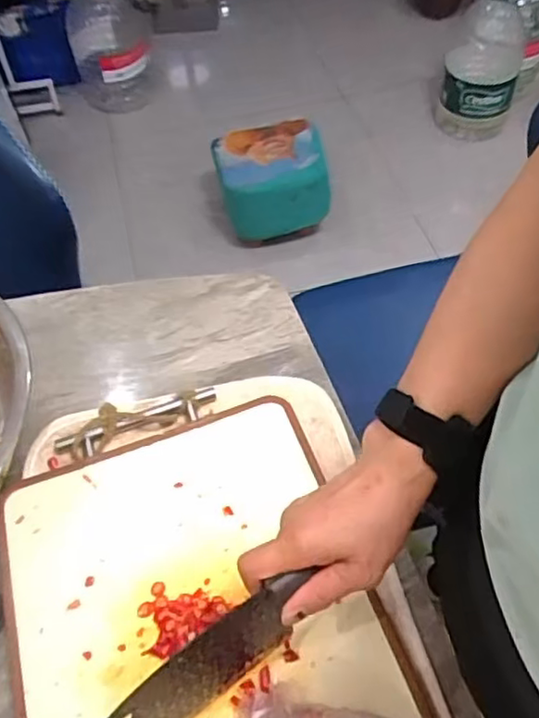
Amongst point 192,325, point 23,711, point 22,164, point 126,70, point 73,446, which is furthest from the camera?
point 126,70

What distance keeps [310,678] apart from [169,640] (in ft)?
0.337

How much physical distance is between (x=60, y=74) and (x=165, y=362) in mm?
1514

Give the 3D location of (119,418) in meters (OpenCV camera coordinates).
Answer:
(-0.134, 0.053, 0.572)

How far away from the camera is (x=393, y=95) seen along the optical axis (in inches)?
74.14

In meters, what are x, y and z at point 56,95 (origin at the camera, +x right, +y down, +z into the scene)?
(-0.622, -0.771, 1.820)

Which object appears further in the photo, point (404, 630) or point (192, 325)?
point (192, 325)

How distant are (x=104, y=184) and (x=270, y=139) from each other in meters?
0.540

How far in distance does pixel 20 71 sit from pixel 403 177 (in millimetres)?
1121

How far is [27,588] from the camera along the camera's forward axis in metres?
0.495

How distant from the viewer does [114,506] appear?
1.743 feet

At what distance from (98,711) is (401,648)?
0.702 ft

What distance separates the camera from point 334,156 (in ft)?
5.745

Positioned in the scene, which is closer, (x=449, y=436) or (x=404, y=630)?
(x=449, y=436)

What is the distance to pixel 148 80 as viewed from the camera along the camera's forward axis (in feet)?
5.766

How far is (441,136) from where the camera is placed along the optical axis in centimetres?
179.6

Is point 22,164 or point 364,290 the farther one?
point 364,290

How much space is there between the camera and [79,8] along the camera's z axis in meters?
1.645

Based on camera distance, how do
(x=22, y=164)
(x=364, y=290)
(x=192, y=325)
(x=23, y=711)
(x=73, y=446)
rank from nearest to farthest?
(x=23, y=711), (x=73, y=446), (x=192, y=325), (x=22, y=164), (x=364, y=290)

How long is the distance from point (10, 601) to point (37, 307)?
301mm

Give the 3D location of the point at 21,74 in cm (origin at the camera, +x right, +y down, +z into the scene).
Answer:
(-70.0, -80.4, 175.5)

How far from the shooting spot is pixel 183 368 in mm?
624

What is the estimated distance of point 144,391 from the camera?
0.617 m
